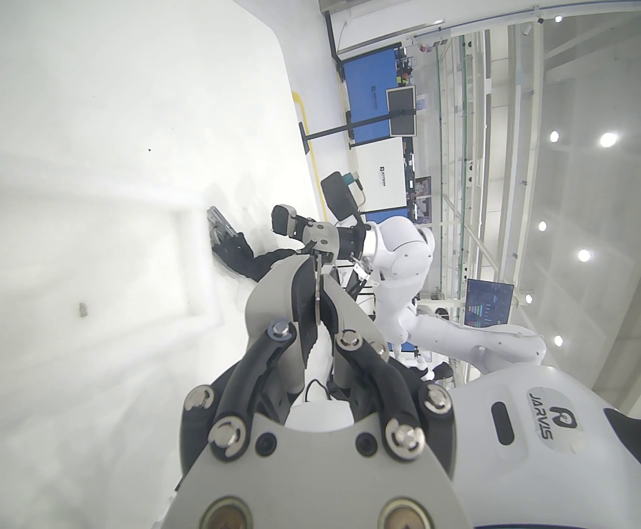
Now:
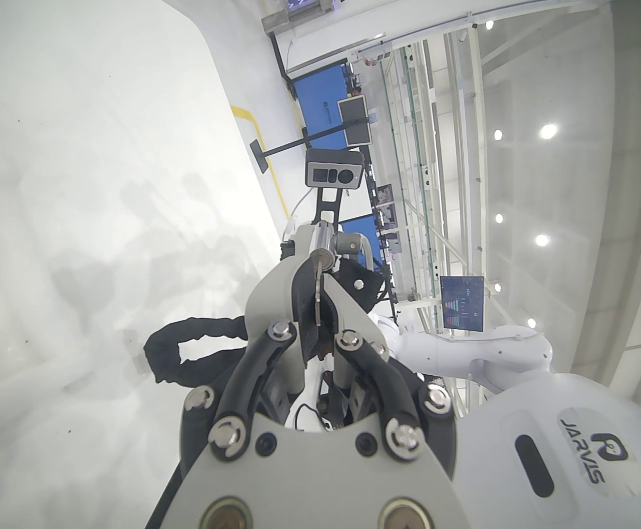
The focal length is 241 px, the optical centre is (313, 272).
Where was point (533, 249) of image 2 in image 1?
[573, 264]
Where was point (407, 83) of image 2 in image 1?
[462, 70]
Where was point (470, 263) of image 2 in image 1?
[503, 270]
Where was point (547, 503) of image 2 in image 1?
[506, 449]
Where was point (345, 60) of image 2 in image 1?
[399, 44]
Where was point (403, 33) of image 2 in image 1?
[464, 21]
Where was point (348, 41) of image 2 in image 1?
[404, 25]
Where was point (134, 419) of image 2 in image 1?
[223, 339]
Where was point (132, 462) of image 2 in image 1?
[219, 366]
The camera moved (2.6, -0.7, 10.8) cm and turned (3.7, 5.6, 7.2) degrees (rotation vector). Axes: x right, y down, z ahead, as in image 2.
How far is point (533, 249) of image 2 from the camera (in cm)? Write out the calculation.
Same point in image 1: (573, 264)
Lens distortion: too large to triangulate
Depth: about 345.8 cm
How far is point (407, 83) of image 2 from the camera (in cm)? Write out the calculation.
Same point in image 1: (462, 70)
Lens distortion: too large to triangulate
Depth: about 405.4 cm
